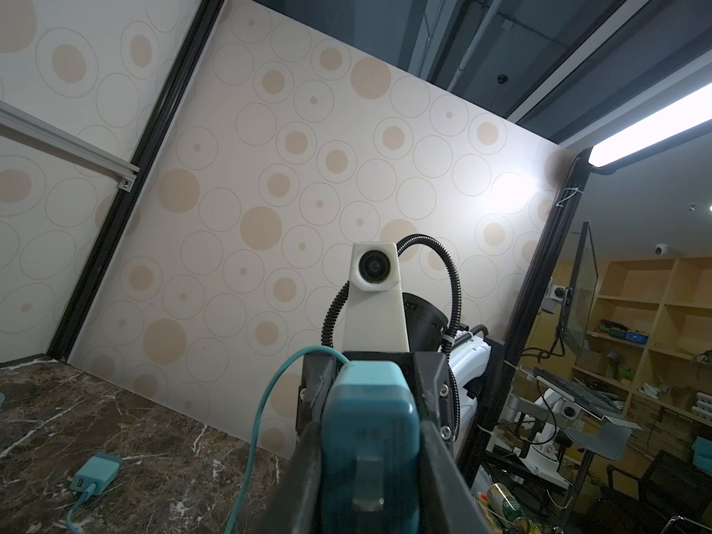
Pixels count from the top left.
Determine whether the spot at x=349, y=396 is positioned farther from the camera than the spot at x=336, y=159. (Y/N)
N
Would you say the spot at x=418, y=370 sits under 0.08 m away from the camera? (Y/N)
N
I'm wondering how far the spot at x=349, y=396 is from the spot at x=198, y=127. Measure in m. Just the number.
0.868
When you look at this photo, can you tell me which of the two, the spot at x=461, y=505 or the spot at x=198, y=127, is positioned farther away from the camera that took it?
spot at x=198, y=127
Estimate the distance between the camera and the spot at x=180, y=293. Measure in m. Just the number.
0.761
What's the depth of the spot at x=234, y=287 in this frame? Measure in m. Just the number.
0.763
